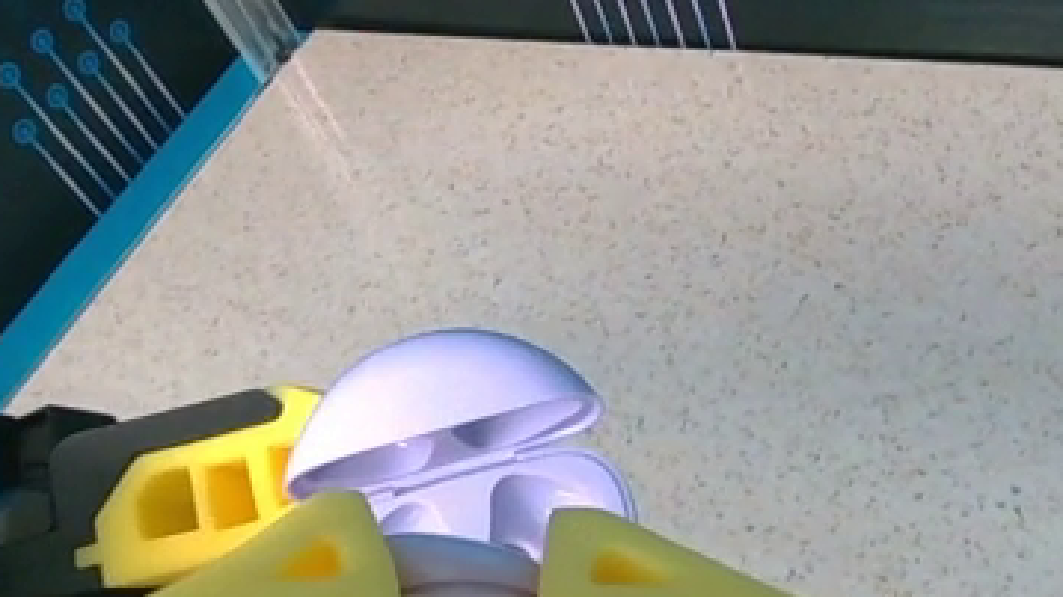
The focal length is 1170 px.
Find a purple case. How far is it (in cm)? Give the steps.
Position in the image: (443, 426)
Edge pixels: (317, 409), (603, 462)
Size in pixels = sqrt((603 - 317)^2 + (462 - 409)^2) = 291 px
Actual size ≈ 4.3 cm
Depth = focal length * actual size / size in pixels = 1170 * 4.3 / 291 = 17.3 cm
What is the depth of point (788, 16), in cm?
70.8
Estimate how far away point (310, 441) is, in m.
0.166
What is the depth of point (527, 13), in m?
0.832
